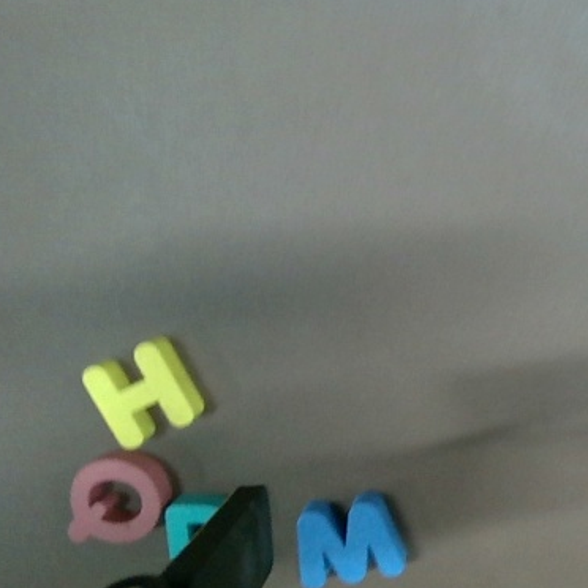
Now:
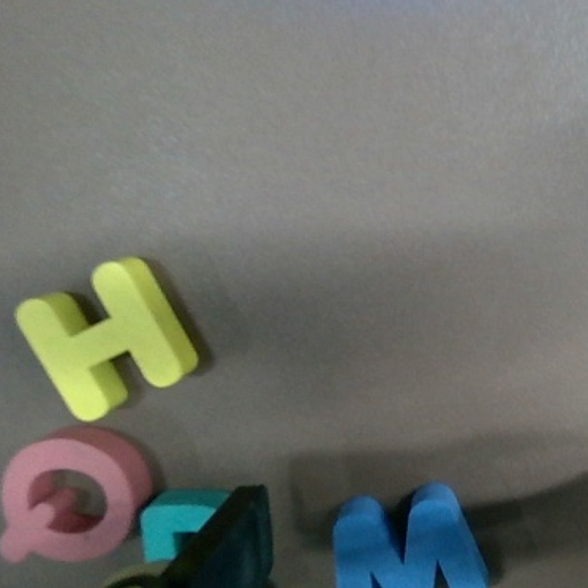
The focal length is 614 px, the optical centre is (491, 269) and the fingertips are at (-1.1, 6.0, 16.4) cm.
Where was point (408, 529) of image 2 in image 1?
[348, 524]
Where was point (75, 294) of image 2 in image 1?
[121, 362]
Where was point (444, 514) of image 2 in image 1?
[374, 514]
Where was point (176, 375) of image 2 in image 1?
[190, 418]
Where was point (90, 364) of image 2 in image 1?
[132, 410]
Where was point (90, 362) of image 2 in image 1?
[132, 409]
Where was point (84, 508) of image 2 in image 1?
[125, 505]
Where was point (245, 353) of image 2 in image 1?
[238, 399]
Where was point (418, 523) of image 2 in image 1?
[354, 520]
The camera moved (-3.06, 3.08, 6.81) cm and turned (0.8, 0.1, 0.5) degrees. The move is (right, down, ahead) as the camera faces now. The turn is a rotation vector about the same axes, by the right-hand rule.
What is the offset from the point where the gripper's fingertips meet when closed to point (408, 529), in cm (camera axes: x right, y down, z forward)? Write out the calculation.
In image 1: (348, 524)
Lens distortion: small
Without the rotation = (348, 524) rotated by (-0.8, -0.1, -0.5) degrees = (348, 535)
Disparity in x = 348 − 408 = -60 px
Pixels from centre = 348 − 491 = -143 px
Depth = (focal length × move right − pixels from centre × move ahead) / disparity = (614 × (-3.06) − (-143) × 6.81) / (-60) = (-1878.84 − (-973.83)) / (-60) = -905.01 / (-60) = 15.1 cm
Right of the camera = (x − centre x) × depth / focal length = (408 − 491) × 15.1 / 614 = -2.0 cm
Down from the camera = (y − centre y) × depth / focal length = (529 − 269) × 15.1 / 614 = 6.4 cm
Offset = (right, down, depth) − fingertips = (-2.0, 6.4, 15.1) − (-1.1, 6.0, 16.4) = (-0.9, 0.4, -1.3) cm
Would the fingertips close on that exact spot? yes
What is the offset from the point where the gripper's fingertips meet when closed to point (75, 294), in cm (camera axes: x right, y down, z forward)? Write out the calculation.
In image 1: (121, 362)
Lens distortion: small
Without the rotation = (121, 362) rotated by (-0.8, -0.1, -0.5) degrees = (120, 374)
Disparity in y = 374 − 294 = 80 px
Pixels from centre = 374 − 269 = 105 px
Depth = (focal length × move down − pixels from centre × move ahead) / disparity = (614 × 3.08 − 105 × 6.81) / 80 = (1891.12 − 715.05) / 80 = 1176.07 / 80 = 14.7 cm
Right of the camera ≈ -10.1 cm
Down from the camera ≈ 0.6 cm
Offset = (right, down, depth) − fingertips = (-10.1, 0.6, 14.7) − (-1.1, 6.0, 16.4) = (-9.0, -5.4, -1.7) cm
Would the fingertips close on that exact spot? no
